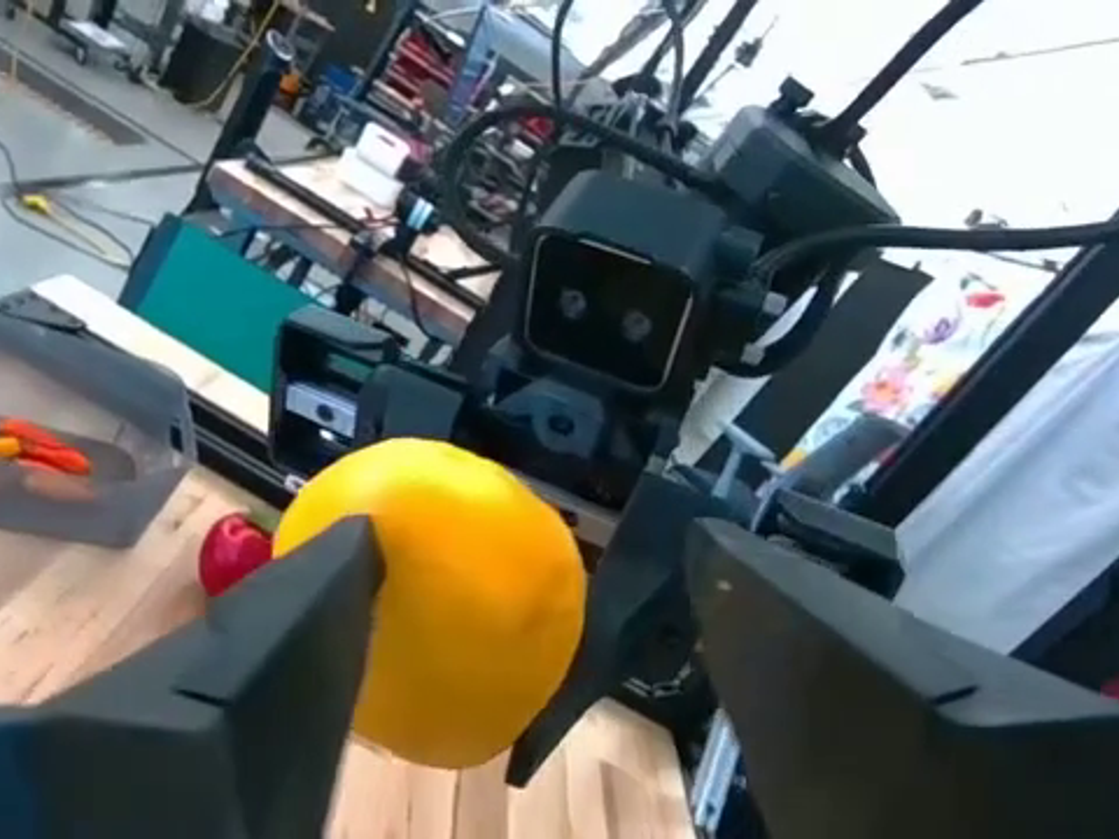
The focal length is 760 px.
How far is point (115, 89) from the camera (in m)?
4.83
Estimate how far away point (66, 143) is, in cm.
365.5
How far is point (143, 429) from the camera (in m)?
0.64
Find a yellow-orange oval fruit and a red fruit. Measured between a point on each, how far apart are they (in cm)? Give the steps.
Yellow-orange oval fruit: pixel (479, 609), depth: about 11.1 cm
Red fruit: pixel (236, 546), depth: about 52.4 cm
Difference across the image: about 17.3 cm
Depth difference = 52.4 - 11.1 = 41.3 cm
Straight-line distance = sqrt(difference across the image^2 + depth difference^2) = sqrt(17.3^2 + 41.3^2) = 44.8 cm
